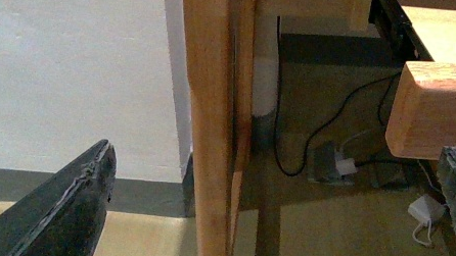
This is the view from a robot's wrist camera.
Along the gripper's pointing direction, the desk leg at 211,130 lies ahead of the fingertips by 23.7 cm.
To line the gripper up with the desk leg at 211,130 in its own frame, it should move 3.6 cm left and 17.6 cm down.
